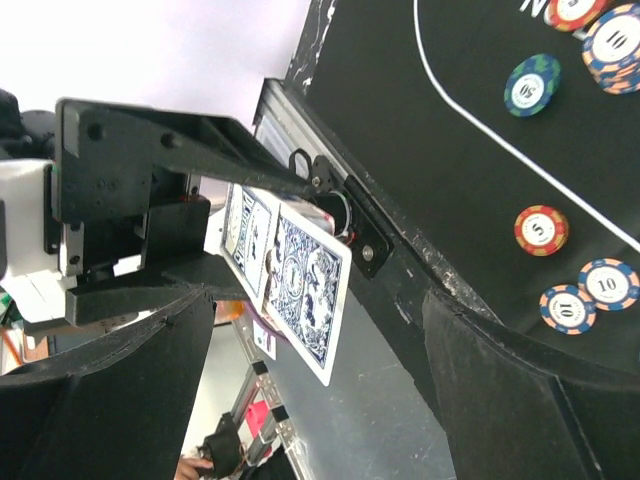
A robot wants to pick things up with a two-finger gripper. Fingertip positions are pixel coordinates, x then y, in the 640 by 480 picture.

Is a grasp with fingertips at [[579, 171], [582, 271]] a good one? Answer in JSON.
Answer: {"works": false, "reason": "slips"}

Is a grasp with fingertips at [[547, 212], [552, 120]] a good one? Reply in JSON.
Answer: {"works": false, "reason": "finger_hits_object"}

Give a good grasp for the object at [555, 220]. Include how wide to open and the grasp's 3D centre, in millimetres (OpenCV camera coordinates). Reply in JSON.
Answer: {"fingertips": [[538, 193], [554, 266]], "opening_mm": 63, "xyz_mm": [191, -12, 329]}

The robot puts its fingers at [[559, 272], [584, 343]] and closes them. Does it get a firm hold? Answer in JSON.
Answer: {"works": true}

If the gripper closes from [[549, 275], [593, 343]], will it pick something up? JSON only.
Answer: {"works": true}

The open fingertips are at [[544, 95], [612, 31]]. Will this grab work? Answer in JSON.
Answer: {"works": false, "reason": "finger_hits_object"}

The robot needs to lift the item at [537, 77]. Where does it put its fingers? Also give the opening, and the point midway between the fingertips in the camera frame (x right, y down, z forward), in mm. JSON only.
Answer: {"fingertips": [[529, 46], [539, 127]], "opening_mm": 68, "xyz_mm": [179, -131, 324]}

